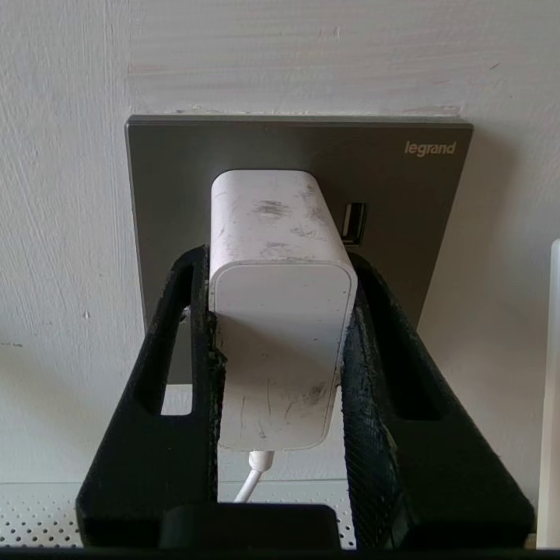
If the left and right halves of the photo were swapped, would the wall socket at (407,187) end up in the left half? yes
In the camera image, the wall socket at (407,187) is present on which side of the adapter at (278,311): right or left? right
